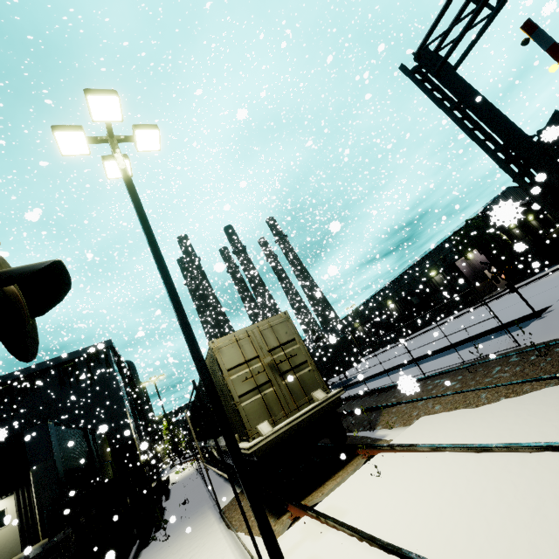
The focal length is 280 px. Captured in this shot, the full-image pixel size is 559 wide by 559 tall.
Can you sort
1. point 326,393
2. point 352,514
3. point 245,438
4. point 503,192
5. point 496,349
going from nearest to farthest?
point 352,514 → point 245,438 → point 326,393 → point 496,349 → point 503,192

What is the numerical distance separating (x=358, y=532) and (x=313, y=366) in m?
4.40

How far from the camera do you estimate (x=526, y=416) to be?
4.50 metres

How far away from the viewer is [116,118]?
6.99 meters

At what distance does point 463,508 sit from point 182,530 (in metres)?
9.52

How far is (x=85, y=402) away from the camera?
28875 mm

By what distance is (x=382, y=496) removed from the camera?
14.7 ft

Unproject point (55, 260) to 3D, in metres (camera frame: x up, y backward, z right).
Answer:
(0.13, -1.90, -1.52)

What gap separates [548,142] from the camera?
736 centimetres

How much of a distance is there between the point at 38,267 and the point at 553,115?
35.7 feet

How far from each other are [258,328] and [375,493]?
15.1 ft

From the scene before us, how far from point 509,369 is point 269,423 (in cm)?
596

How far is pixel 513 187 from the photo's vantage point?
36.5 m

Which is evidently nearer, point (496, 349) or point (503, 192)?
point (496, 349)

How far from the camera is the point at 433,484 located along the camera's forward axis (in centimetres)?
408

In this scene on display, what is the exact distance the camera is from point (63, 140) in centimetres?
685

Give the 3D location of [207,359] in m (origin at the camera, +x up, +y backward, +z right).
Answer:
(-2.50, -8.75, -2.26)

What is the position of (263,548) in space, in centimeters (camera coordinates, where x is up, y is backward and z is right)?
(-508, -527, -30)

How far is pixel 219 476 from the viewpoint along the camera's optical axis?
13.9 m

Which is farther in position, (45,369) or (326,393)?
(45,369)

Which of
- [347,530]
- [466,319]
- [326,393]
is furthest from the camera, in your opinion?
[466,319]

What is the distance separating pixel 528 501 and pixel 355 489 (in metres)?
3.03

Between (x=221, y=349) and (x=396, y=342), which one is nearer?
(x=221, y=349)
